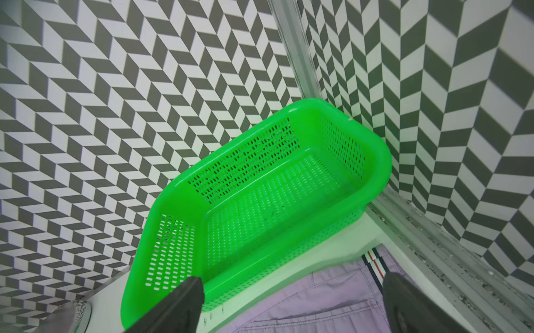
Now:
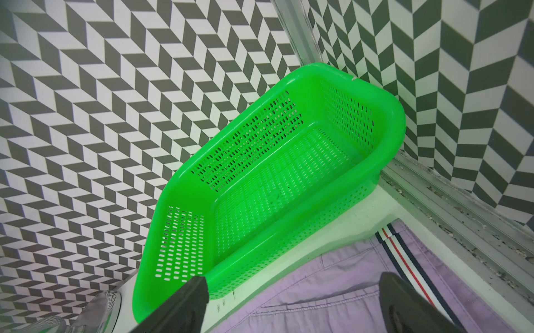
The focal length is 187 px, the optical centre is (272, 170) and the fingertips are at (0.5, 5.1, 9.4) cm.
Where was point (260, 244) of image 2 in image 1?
[261, 259]
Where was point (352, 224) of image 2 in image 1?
[341, 246]
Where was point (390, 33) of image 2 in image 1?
[382, 90]
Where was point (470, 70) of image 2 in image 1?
[441, 131]
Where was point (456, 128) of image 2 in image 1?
[430, 171]
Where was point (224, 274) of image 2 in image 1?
[221, 286]
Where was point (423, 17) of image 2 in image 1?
[408, 84]
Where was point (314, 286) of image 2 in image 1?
[304, 302]
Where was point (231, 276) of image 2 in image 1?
[226, 288]
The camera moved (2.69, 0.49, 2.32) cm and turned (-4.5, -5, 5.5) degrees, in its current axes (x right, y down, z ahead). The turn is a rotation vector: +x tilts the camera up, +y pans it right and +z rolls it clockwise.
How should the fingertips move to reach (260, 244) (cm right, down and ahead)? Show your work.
Same point in image 1: (261, 259)
Lens distortion: small
With the camera's turn undone = (261, 259) rotated by (4.5, 5, -5.5) degrees = (285, 242)
Shift in x = 285 - 260 = 25 px
Pixels from centre = 285 - 272 = 13 px
Depth = (focal length × move right - pixels from centre × move ahead) / shift = (187 × 2.69 - 13 × 2.32) / 25 = (503.03 - 30.16) / 25 = 472.87 / 25 = 18.9 cm
Right of the camera ≈ -1.2 cm
Down from the camera ≈ 7.0 cm
Offset = (right, down, depth) - fingertips = (-1.2, 7.0, 18.9) - (0.5, 5.1, 9.4) = (-1.7, 1.9, 9.5) cm
Between the fingers? no
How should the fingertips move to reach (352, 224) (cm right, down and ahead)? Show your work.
Same point in image 1: (341, 246)
Lens distortion: small
With the camera's turn undone = (341, 246) rotated by (4.5, 5, -5.5) degrees = (364, 224)
Shift in x = 364 - 352 = 12 px
Pixels from centre = 364 - 272 = 92 px
Depth = (focal length × move right - pixels from centre × move ahead) / shift = (187 × 2.69 - 92 × 2.32) / 12 = (503.03 - 213.44) / 12 = 289.59 / 12 = 24.1 cm
Right of the camera ≈ 10.3 cm
Down from the camera ≈ 6.5 cm
Offset = (right, down, depth) - fingertips = (10.3, 6.5, 24.1) - (0.5, 5.1, 9.4) = (9.8, 1.4, 14.7) cm
Between the fingers? no
